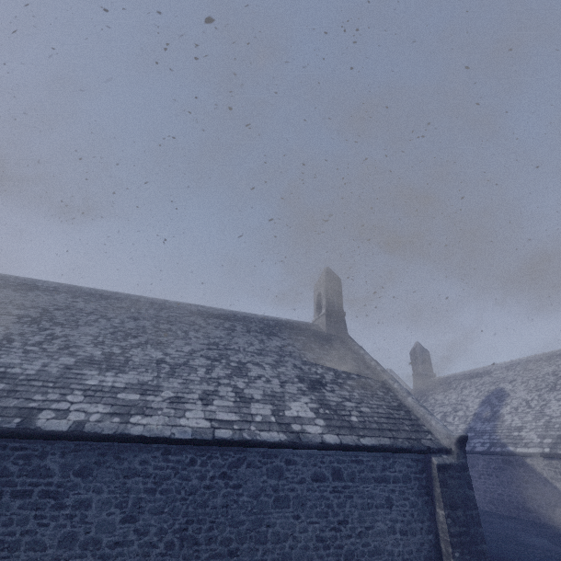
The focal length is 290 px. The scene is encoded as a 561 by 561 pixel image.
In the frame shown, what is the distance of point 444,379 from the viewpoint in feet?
89.3

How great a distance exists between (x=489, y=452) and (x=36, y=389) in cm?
2110

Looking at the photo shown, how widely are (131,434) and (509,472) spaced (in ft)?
62.0

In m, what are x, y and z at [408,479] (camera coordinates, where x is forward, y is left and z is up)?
(8.46, -3.76, -5.86)

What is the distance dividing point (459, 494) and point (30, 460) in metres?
10.9

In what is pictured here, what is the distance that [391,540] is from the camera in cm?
760

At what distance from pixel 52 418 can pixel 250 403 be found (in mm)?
4839

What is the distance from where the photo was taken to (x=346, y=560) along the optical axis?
7.08 m

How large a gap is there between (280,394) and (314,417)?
4.40 feet

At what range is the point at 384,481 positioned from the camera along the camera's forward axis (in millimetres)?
8232

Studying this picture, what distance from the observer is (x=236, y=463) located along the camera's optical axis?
24.0 ft

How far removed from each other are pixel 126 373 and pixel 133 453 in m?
2.65

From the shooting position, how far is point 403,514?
314 inches

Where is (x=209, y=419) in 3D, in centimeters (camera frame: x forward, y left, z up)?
(784, 190, -377)

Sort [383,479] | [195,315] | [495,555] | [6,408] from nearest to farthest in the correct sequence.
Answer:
[6,408]
[383,479]
[495,555]
[195,315]

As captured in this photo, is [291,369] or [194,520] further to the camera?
[291,369]

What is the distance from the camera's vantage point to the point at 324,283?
708 inches

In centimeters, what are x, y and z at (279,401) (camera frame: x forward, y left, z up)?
(933, 4, -391)

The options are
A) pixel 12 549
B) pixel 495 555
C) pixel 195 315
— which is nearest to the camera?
pixel 12 549

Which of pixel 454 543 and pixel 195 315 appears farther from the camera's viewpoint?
pixel 195 315

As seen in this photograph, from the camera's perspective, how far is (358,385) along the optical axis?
37.8 feet

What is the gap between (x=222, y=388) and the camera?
9.25 meters
